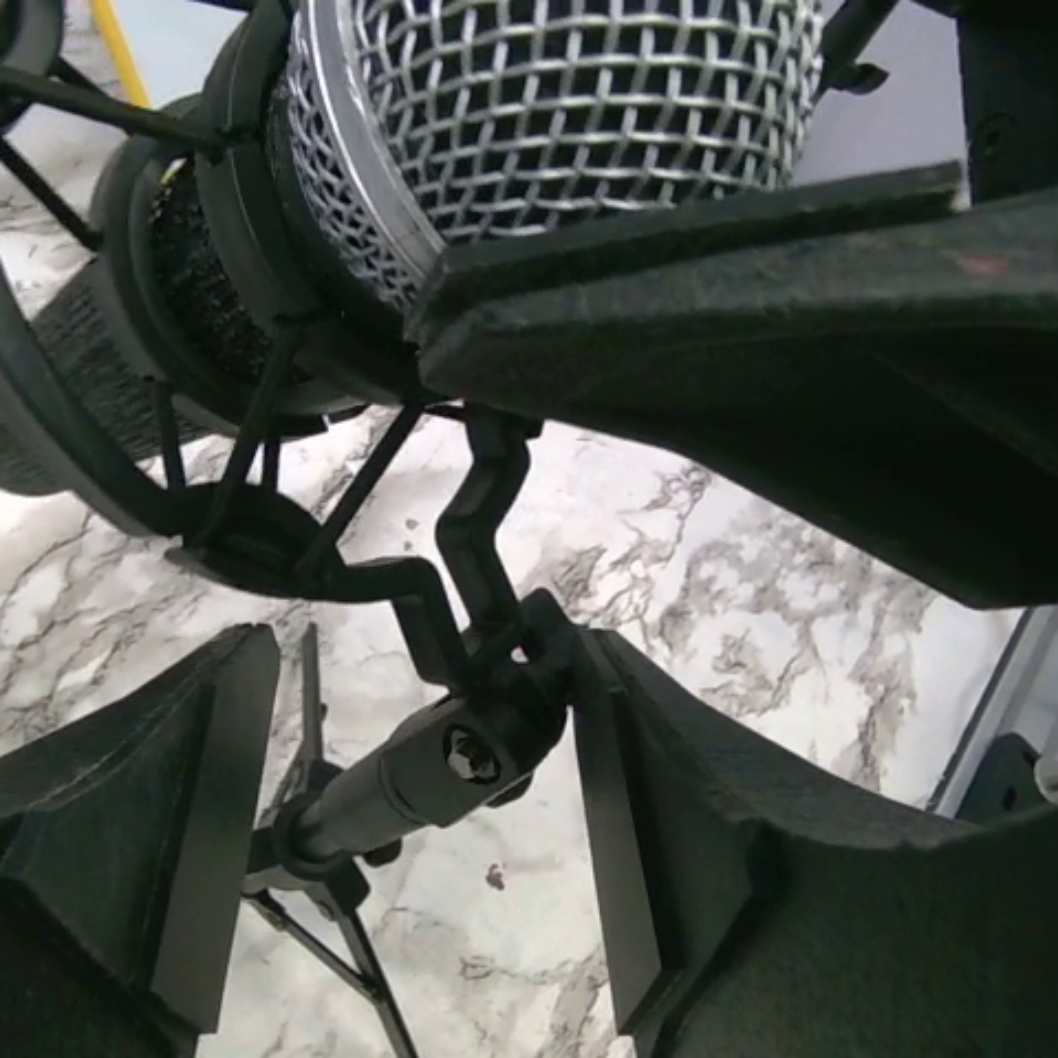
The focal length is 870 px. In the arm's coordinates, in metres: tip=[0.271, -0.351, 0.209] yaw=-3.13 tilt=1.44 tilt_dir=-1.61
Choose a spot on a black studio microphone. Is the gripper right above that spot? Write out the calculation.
Black studio microphone: pixel (430, 126)
Where the gripper would land: (235, 863)
Offset right in the picture ≈ -0.030 m, ignoring height (the point only appears right of the landing spot because of the viewpoint)
Offset up in the picture ≈ 0.008 m
Picture right, in the arm's axes = (cos(yaw), sin(yaw)) = (cos(-3.13), sin(-3.13)) = (-1.000, -0.012)
Picture up, in the arm's axes = (-sin(yaw), cos(yaw)) = (0.012, -1.000)
Move = offset right × picture right + offset up × picture up = -0.030 × (-1.000, -0.012) + 0.008 × (0.012, -1.000) = (0.030, -0.008) m
Goal = tip + move = (0.271, -0.351) + (0.030, -0.008) = (0.301, -0.359) m
Length of the move = √(0.030² + (-0.008)²) = 0.031 m
Lined up (within 0.02 m)? 0.031 ≥ 0.02, so no
